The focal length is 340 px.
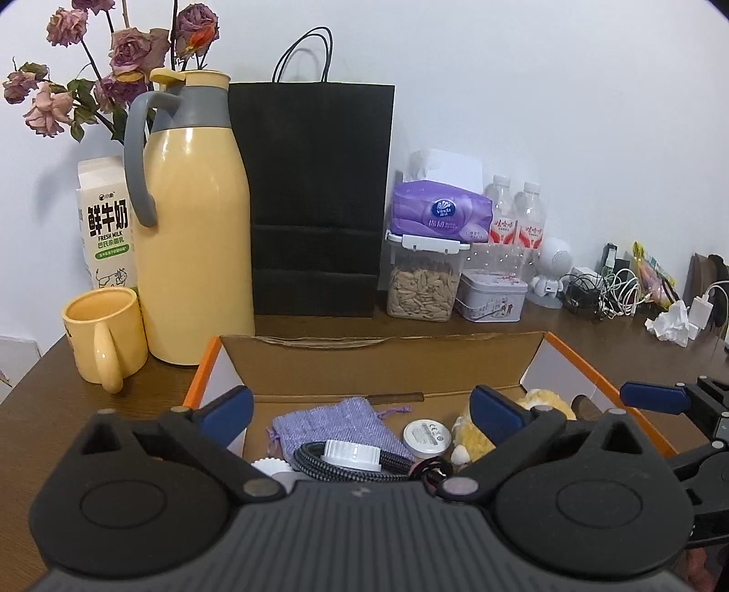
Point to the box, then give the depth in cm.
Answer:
(382,359), 30.1 cm

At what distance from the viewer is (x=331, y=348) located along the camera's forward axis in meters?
0.289

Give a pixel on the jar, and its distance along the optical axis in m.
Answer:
(351,454), 0.199 m

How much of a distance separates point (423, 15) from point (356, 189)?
362 mm

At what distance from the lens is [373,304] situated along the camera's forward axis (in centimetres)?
48.9

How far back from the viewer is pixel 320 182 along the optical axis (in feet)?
1.389

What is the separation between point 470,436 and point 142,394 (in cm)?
30.6

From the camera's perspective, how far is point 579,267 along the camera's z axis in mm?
652

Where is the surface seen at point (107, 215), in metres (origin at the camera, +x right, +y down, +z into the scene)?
(-0.328, -0.115, 0.337)

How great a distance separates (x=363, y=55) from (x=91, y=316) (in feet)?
1.785

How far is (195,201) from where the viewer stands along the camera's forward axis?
28.1cm

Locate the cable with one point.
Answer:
[315, 460]

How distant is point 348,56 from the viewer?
44.3 centimetres

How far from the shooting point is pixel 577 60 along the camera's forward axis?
1.505ft

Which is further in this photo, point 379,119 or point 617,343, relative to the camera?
point 617,343

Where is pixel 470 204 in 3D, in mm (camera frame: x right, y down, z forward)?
(142, -132, 419)

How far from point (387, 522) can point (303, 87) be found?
0.461 meters

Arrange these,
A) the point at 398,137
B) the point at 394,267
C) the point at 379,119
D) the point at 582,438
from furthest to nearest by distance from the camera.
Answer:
the point at 398,137
the point at 394,267
the point at 379,119
the point at 582,438

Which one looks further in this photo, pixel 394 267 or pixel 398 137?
pixel 398 137

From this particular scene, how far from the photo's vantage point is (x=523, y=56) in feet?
1.500
